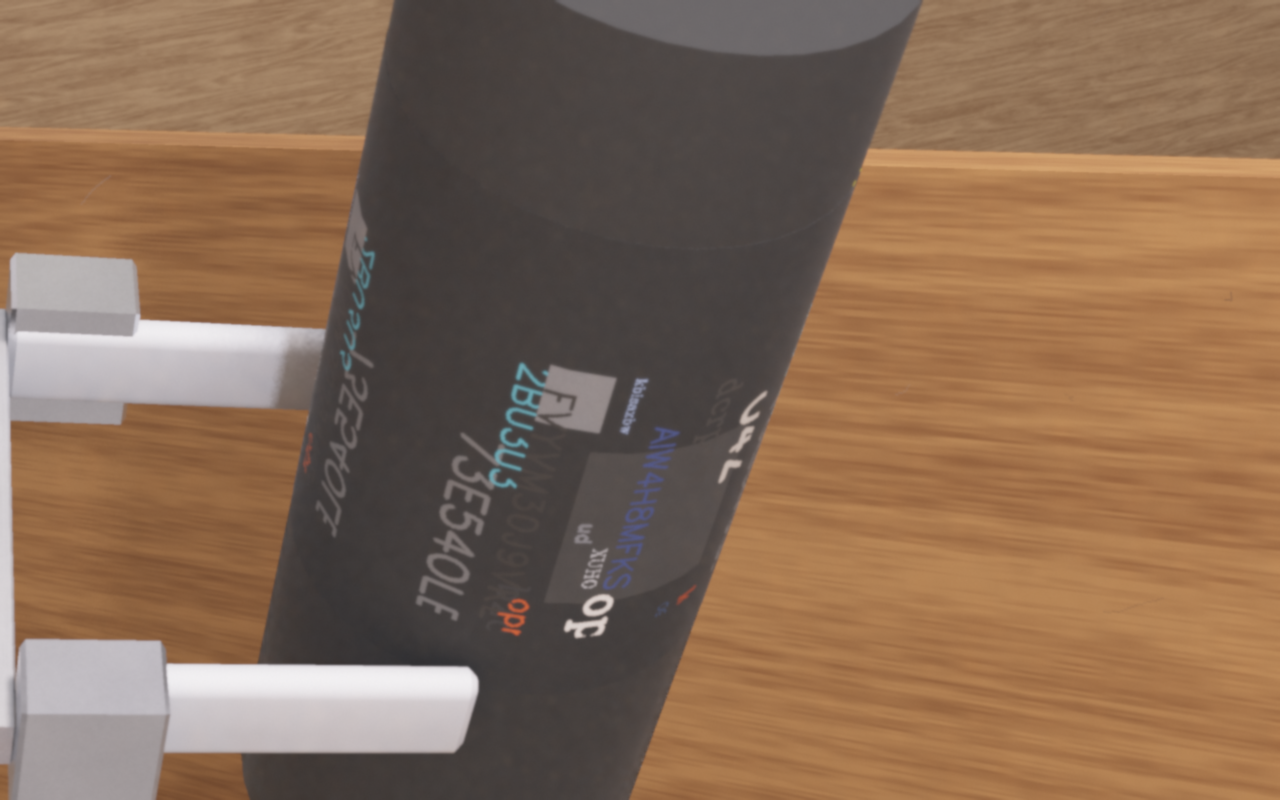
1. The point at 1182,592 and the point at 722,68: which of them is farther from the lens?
the point at 1182,592
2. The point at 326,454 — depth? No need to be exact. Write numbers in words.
fifty centimetres
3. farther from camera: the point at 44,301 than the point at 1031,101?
no
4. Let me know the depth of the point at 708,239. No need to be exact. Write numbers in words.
forty-three centimetres
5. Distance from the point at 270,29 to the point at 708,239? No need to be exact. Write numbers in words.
two hundred nineteen centimetres
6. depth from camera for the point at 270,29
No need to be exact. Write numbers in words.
two hundred fifty-seven centimetres
